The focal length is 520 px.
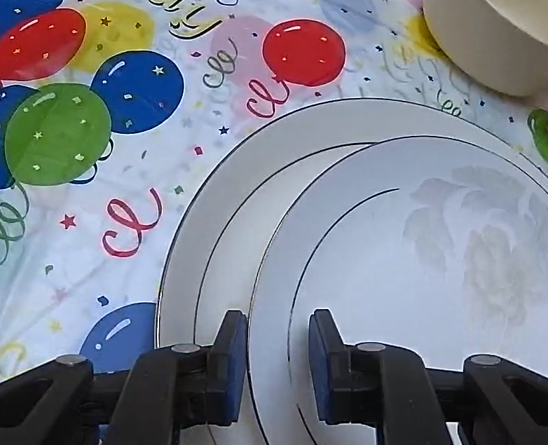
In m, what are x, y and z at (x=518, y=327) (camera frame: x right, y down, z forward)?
(0.098, 0.043, 0.191)

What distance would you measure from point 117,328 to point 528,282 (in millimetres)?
162

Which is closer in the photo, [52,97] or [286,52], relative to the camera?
[52,97]

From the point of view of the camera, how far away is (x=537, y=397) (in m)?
0.08

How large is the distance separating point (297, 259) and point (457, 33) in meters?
0.18

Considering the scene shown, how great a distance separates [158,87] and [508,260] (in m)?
0.17

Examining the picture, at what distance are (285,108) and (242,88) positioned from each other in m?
0.02

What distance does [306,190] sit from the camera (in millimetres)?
184

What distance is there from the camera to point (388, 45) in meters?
0.28

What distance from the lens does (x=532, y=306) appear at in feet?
0.64

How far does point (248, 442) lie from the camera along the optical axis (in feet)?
0.48

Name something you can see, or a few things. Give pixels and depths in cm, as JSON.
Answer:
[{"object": "small white floral plate", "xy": [432, 249], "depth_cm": 19.1}, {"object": "larger white plate", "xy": [207, 221], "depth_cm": 17.1}]

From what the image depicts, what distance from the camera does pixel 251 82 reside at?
0.794ft

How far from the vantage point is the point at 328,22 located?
274 millimetres

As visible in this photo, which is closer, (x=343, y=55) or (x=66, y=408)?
(x=66, y=408)

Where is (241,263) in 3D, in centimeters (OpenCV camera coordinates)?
(-1.1, 1.3, 16.9)

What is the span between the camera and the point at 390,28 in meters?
0.28

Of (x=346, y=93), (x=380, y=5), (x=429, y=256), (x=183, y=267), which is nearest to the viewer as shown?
(x=183, y=267)
